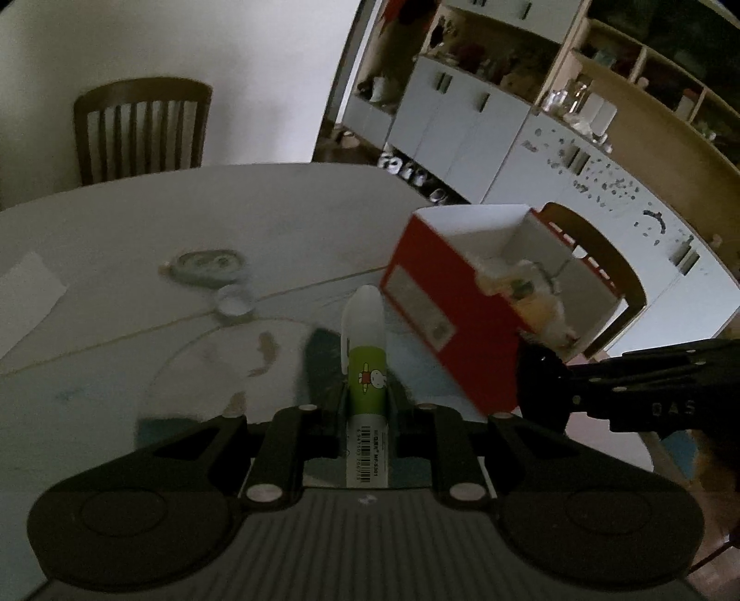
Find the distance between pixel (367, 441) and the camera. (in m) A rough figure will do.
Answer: Around 0.13 m.
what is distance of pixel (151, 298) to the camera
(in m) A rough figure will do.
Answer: It's roughly 0.29 m from the lens.
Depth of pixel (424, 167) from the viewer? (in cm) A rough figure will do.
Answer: Maybe 245 cm.
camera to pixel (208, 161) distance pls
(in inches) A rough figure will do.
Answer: The depth is 43 in.
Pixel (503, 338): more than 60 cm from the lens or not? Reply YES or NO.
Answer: NO
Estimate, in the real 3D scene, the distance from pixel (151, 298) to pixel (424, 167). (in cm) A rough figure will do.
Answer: Estimated: 248 cm.
